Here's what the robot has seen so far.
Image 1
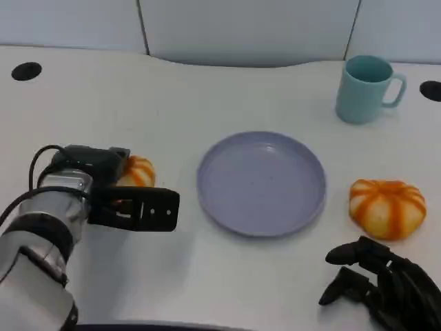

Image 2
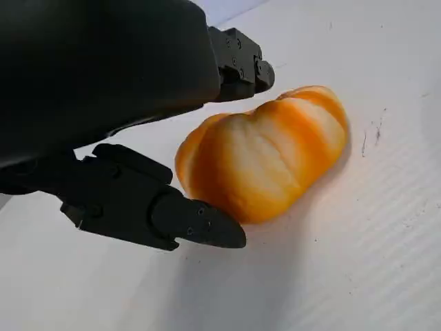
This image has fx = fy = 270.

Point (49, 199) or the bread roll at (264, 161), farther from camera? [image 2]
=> Point (49, 199)
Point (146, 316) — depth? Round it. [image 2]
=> Approx. 0.16 metres
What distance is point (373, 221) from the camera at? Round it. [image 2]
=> Approx. 0.13 metres
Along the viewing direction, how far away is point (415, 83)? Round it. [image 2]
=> Approx. 0.17 metres
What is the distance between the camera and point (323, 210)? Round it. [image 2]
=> Approx. 0.15 metres
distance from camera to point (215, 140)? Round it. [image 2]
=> Approx. 0.14 metres
